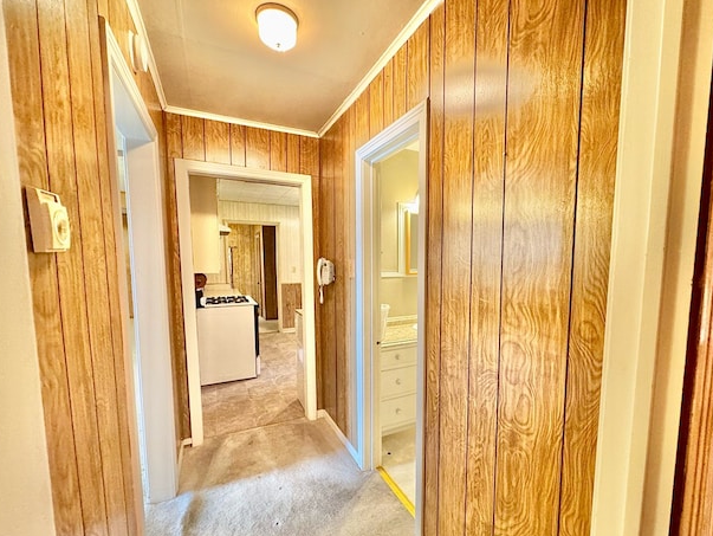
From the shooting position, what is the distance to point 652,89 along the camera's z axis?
1.68 ft

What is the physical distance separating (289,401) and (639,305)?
9.95ft

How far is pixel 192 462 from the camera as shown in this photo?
82.8 inches

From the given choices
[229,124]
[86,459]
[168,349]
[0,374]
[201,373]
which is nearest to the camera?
[0,374]

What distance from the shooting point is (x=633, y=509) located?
0.54 metres

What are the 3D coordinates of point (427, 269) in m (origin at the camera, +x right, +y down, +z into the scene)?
(0.33, 0.01, 1.36)

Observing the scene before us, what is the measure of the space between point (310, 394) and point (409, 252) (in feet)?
5.27

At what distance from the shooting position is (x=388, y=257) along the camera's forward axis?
2.90 meters

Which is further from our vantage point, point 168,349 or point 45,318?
point 168,349

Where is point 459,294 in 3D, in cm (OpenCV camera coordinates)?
(41, 11, 118)

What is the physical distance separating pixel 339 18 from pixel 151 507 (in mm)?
2763

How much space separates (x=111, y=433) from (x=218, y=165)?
1.91m

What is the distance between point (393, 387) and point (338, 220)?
1.38 meters

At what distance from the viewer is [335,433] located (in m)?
2.41

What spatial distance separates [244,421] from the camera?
8.64 ft

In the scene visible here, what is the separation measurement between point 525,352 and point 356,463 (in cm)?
169

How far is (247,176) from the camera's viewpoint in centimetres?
240

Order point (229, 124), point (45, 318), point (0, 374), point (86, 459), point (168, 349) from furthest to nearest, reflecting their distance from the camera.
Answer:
point (229, 124)
point (168, 349)
point (86, 459)
point (45, 318)
point (0, 374)

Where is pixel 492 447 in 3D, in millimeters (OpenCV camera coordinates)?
(487, 643, 1035)

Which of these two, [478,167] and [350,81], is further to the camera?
[350,81]

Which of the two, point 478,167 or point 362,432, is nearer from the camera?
point 478,167

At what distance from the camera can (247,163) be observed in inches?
93.8

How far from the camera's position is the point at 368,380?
6.38 feet
